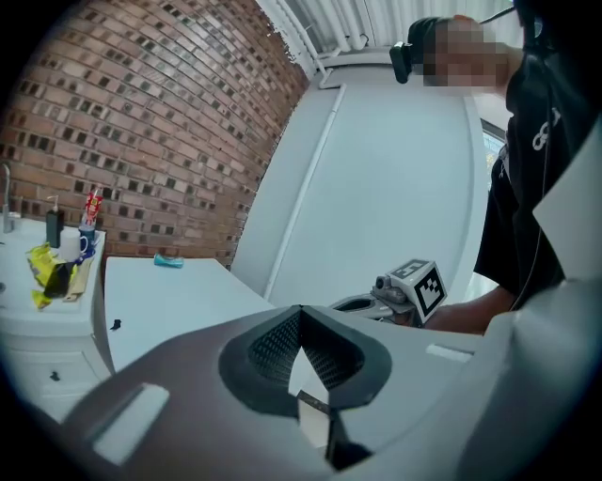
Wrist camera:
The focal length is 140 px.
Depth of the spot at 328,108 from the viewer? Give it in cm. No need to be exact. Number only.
84
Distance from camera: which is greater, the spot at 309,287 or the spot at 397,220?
spot at 309,287
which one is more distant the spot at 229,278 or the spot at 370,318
spot at 229,278
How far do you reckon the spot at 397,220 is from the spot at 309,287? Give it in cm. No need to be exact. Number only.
59
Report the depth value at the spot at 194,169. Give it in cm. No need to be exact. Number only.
60
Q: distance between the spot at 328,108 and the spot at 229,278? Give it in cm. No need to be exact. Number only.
135
